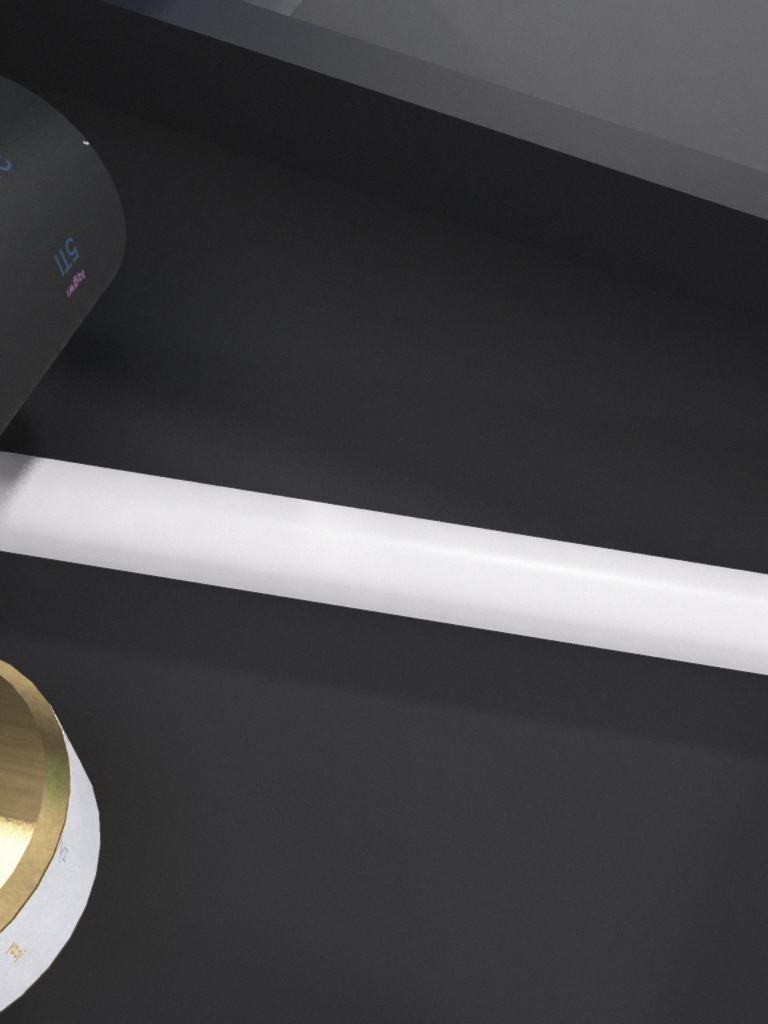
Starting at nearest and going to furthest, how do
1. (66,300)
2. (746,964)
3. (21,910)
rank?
(21,910) < (66,300) < (746,964)

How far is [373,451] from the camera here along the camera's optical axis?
1.239ft

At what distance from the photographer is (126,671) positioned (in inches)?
14.62

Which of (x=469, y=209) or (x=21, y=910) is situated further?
(x=469, y=209)

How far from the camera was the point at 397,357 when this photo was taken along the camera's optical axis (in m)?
0.380

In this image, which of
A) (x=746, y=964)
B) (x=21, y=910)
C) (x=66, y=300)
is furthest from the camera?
(x=746, y=964)

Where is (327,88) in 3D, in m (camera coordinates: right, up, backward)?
(-0.013, 0.095, -0.321)

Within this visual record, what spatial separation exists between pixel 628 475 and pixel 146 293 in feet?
0.449

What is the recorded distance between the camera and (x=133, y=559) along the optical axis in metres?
0.354

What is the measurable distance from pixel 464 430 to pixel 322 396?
0.039m

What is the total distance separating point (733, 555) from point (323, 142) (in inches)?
5.89

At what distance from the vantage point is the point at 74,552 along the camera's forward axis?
35.5 centimetres

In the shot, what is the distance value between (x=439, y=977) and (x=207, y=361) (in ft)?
0.559

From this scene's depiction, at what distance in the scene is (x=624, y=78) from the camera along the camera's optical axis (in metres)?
0.391

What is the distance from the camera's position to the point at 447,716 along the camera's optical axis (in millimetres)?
370

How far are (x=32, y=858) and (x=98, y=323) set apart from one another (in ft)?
0.500

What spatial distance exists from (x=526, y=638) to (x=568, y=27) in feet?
0.550

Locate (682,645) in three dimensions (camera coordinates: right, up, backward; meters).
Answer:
(0.073, -0.033, -0.351)

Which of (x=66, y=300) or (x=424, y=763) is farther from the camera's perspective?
(x=424, y=763)

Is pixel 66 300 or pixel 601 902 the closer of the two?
pixel 66 300

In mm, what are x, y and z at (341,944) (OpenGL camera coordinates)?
(-11, -110, -364)

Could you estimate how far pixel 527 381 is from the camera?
380mm

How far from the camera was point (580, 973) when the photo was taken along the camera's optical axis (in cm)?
36.4
